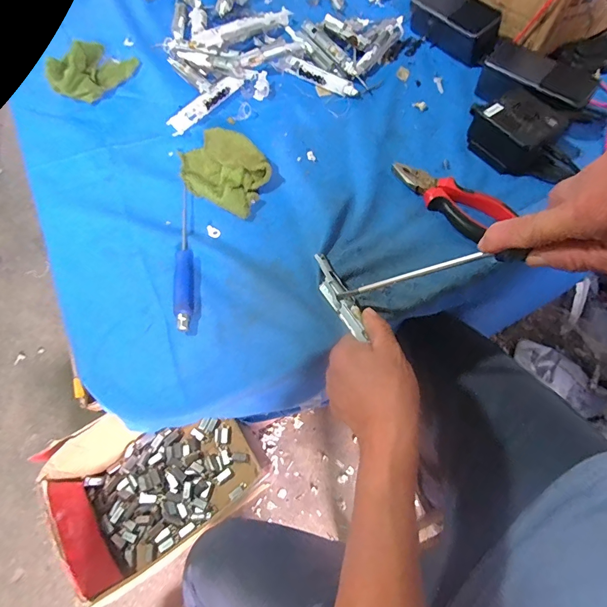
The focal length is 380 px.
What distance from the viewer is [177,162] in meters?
0.48

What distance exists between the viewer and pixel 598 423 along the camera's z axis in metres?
0.90

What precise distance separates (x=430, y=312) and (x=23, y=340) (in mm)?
1121

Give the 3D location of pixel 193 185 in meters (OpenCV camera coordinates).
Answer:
(-0.134, -0.143, 0.462)

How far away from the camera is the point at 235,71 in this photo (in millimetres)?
519

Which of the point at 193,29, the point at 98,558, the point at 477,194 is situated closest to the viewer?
the point at 477,194

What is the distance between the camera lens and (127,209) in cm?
45.3

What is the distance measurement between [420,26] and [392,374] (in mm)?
549

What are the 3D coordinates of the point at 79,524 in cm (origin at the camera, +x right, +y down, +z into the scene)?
(-45.4, 44.7, 77.2)

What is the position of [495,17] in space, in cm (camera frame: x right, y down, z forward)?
(24.5, -36.6, 48.6)

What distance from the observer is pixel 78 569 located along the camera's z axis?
2.299ft

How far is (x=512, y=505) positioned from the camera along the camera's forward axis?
398 millimetres

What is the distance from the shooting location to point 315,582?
410 mm

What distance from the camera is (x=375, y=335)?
0.34m

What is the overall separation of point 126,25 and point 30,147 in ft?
0.92

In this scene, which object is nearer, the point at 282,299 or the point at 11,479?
the point at 282,299

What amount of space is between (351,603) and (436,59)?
65.0 cm

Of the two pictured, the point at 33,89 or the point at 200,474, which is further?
the point at 200,474

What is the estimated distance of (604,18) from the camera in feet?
1.63

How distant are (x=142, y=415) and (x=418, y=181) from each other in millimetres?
385

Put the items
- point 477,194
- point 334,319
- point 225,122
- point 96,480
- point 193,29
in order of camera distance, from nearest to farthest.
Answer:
1. point 334,319
2. point 477,194
3. point 225,122
4. point 193,29
5. point 96,480

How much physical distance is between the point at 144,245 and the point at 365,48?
0.42 m

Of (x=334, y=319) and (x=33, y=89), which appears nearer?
(x=334, y=319)
